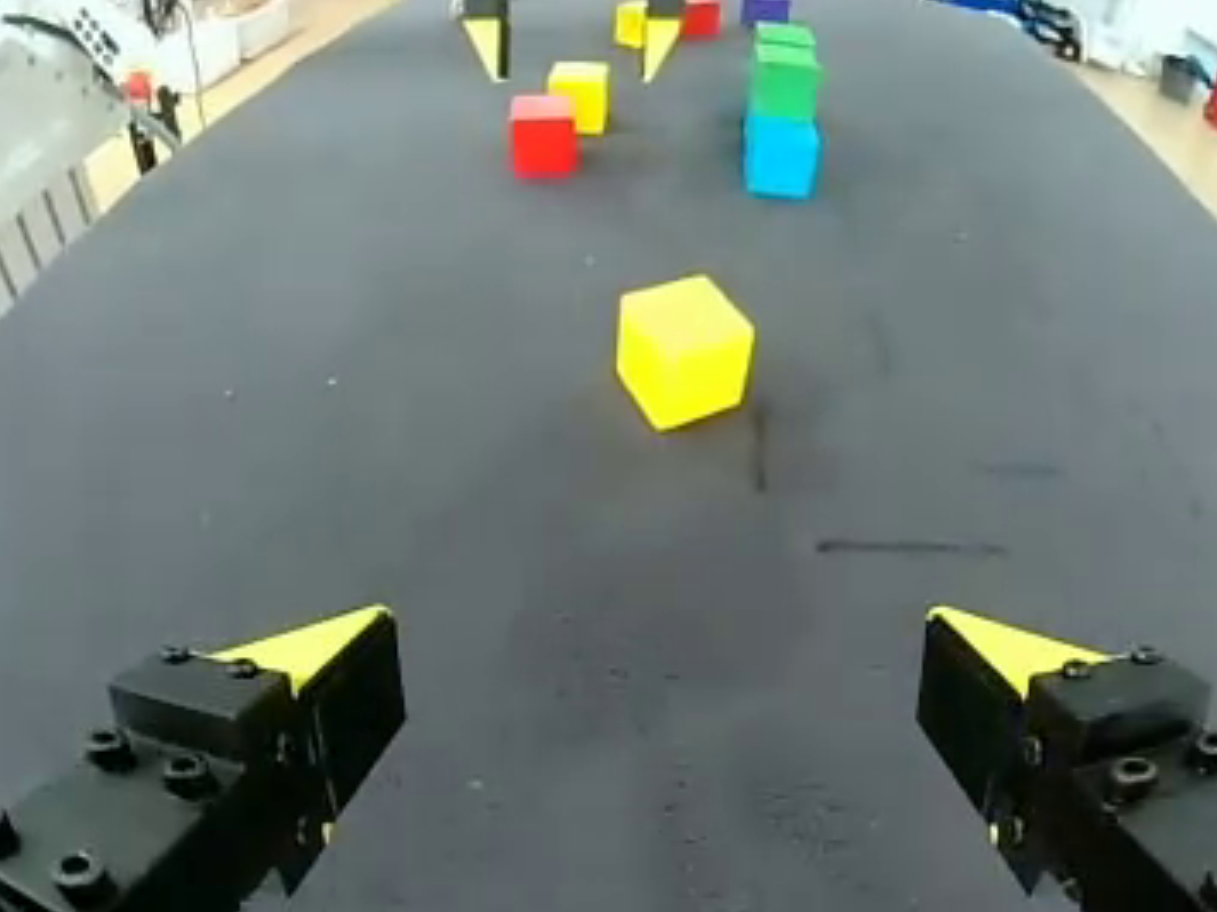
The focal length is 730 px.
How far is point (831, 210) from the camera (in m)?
0.326
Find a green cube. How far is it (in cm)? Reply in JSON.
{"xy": [783, 80], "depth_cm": 31.7}
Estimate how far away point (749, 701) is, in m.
0.152
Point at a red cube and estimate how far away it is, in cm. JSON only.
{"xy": [546, 149], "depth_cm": 32.5}
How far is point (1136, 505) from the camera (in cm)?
20.2
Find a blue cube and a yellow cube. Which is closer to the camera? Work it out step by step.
Blue cube: pixel (783, 152), depth ≈ 32.2 cm
Yellow cube: pixel (683, 337), depth ≈ 20.4 cm
Compare the depths: 20.4 < 32.2
Answer: yellow cube
